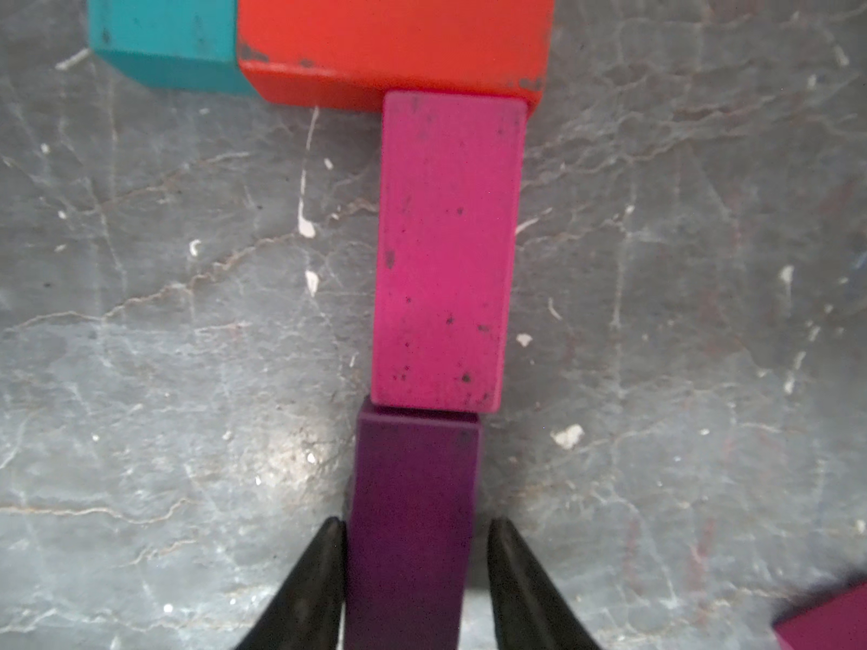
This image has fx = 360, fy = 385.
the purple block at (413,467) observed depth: 8.0 cm
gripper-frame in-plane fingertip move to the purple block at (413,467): 0.3 cm to the left, 2.6 cm up
